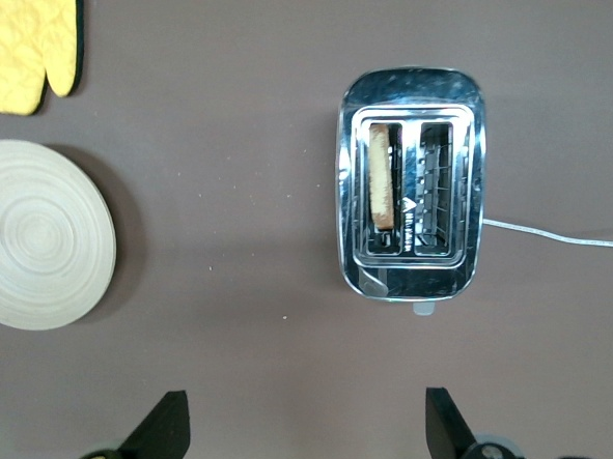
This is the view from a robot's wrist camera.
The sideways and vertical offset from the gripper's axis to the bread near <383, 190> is 6.1 centimeters to the right and 9.1 centimeters up.
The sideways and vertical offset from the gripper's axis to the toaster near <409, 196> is 9.3 centimeters to the right and 8.6 centimeters up.
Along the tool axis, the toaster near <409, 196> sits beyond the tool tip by 27.3 centimeters.
